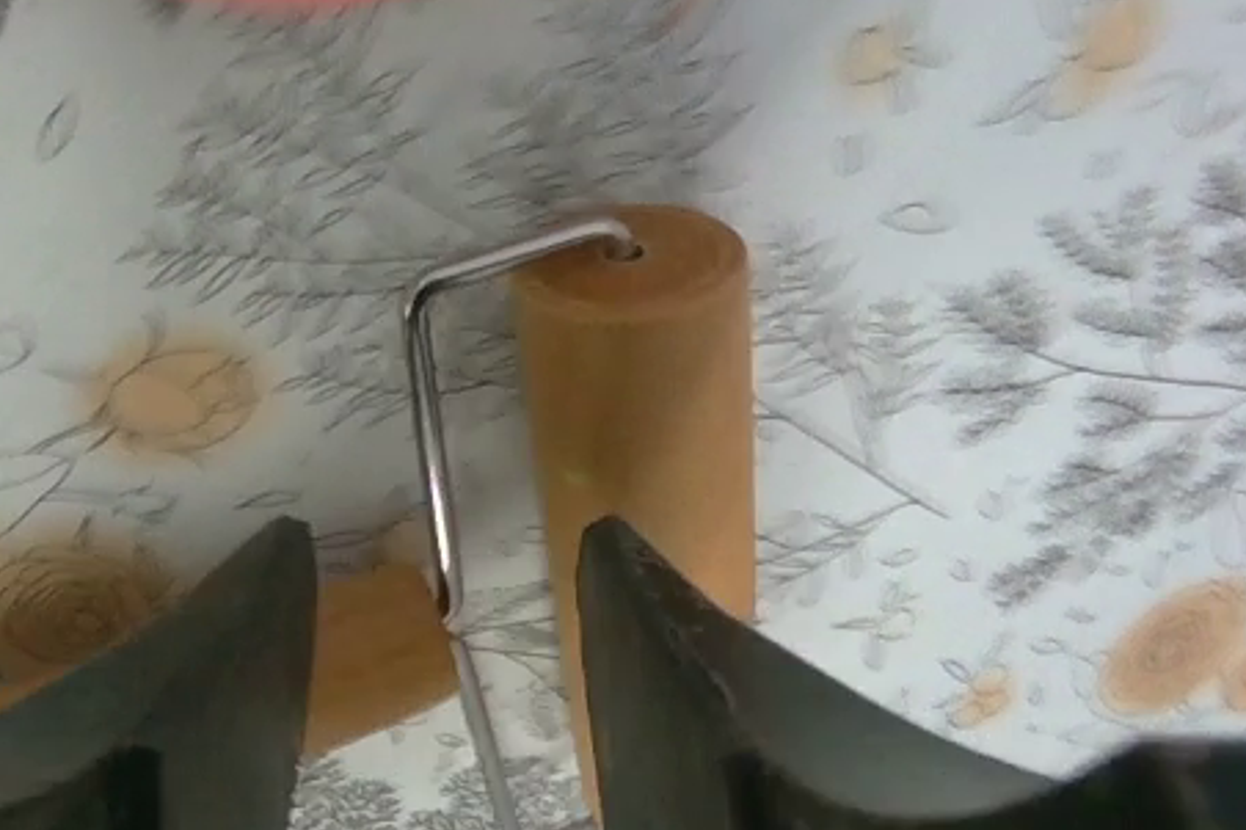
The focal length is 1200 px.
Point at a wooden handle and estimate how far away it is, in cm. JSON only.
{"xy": [638, 329], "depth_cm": 14.6}
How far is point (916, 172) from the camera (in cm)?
17.8
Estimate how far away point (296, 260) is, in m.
0.15
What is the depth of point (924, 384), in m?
0.20
